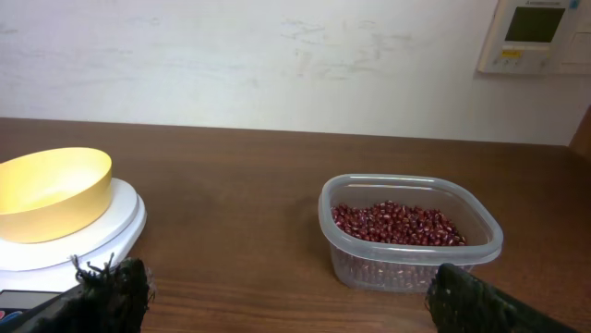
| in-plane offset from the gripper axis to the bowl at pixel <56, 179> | Left by 10.7in; down by 3.3in. |
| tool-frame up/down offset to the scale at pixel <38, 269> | Down by 4.9in. |
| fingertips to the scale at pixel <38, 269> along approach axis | 5.1in. |
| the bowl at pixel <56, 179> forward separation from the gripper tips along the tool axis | 9.0in. |
